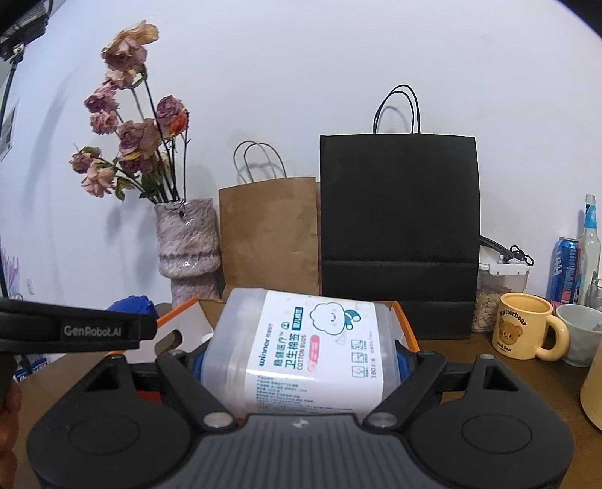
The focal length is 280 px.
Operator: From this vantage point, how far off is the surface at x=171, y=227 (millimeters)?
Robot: Seen from the camera, the surface at x=171, y=227 lies at a depth of 488 millimeters.
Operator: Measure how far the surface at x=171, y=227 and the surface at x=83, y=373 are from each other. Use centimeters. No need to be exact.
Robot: distance from the surface at x=171, y=227 to the surface at x=83, y=373 is roughly 31 centimeters
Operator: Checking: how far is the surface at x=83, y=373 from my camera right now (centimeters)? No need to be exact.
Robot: In this image, the depth of the surface at x=83, y=373 is roughly 32 centimeters.
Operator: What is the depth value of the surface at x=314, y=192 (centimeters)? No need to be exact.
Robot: The surface at x=314, y=192 lies at roughly 49 centimeters from the camera.
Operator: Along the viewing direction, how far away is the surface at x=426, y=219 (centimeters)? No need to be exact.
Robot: Along the camera's viewing axis, the surface at x=426, y=219 is 39 centimeters out.
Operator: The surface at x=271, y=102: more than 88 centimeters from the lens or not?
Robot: no
